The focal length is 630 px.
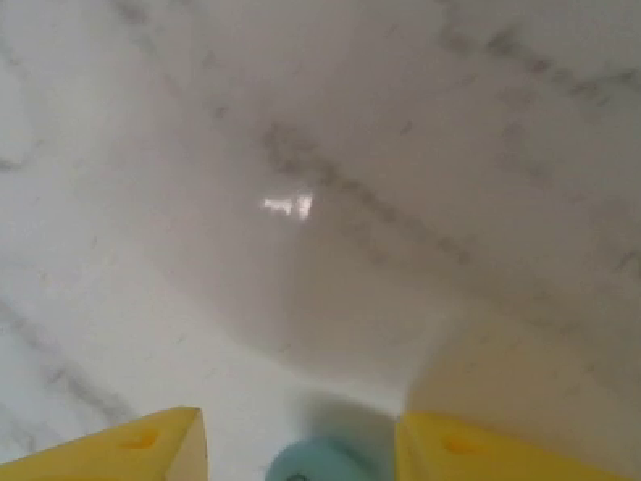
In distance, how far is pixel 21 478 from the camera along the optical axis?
7.0 cm

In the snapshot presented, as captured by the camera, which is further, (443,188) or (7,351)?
(7,351)

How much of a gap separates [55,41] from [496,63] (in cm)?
6.4

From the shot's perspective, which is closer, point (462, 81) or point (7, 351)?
point (462, 81)

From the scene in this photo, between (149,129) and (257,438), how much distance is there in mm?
57

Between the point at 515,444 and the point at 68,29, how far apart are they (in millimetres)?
82

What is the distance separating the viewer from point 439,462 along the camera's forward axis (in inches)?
2.97

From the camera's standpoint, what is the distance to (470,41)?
0.209ft

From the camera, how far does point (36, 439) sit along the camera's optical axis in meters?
0.15

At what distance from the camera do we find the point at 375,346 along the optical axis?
3.53 inches

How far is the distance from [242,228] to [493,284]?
0.116 ft

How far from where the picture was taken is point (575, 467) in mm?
75

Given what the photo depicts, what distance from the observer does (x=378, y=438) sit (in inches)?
3.86

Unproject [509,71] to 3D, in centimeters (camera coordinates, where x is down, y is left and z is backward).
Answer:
(-1.7, -1.9, -6.4)

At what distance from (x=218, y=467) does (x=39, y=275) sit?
0.165 ft

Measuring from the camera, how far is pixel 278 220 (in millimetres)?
87

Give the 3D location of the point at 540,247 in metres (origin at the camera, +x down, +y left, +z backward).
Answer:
(0.001, -0.024, -0.071)

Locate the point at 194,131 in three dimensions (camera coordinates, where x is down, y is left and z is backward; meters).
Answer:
(-0.015, 0.017, -0.086)

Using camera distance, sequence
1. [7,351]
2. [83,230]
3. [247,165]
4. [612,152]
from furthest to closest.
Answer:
[7,351] → [83,230] → [247,165] → [612,152]

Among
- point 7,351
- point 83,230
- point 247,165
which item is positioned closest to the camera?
point 247,165

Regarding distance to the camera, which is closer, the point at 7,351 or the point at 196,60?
the point at 196,60

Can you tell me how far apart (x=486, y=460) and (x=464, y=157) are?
0.04 m

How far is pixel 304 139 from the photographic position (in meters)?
0.08
